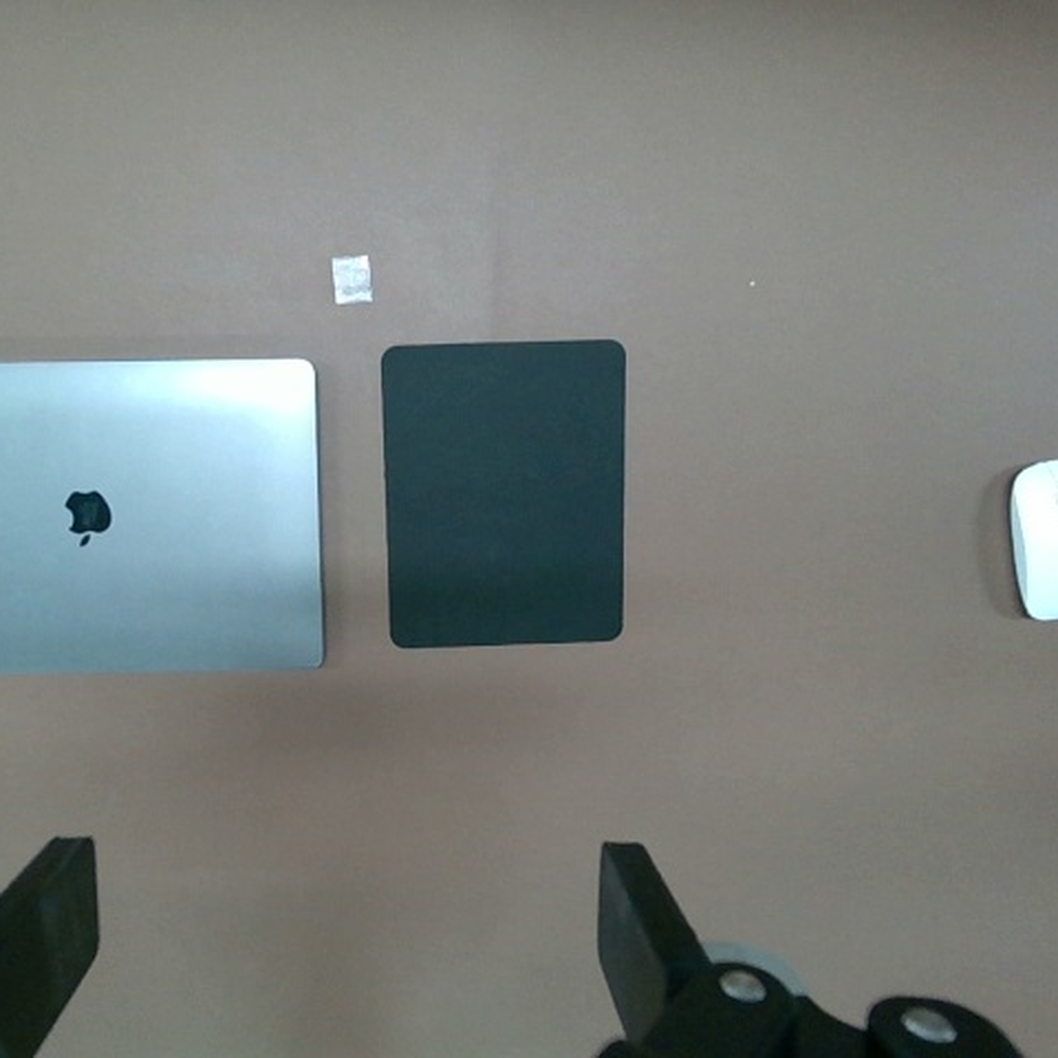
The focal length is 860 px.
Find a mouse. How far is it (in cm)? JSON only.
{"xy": [1054, 501], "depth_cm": 58.0}
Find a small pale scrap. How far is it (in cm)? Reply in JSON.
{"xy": [349, 270], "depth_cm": 55.7}
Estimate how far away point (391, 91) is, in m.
0.539
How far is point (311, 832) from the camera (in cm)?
62.5
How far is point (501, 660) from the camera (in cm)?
60.5
